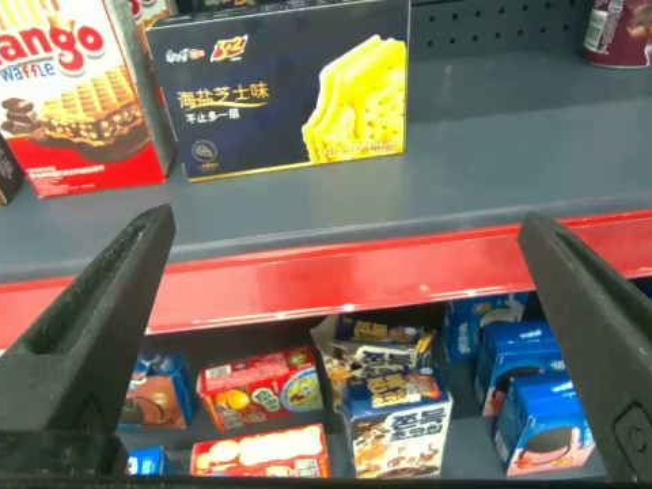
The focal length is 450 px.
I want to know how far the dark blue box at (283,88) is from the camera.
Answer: Maybe 268 mm.
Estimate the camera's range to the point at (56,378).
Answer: About 71 mm from the camera.
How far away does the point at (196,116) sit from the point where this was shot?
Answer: Roughly 268 mm.
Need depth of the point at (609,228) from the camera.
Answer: 257 mm or so.
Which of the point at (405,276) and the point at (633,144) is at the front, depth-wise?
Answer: The point at (405,276) is closer to the camera.
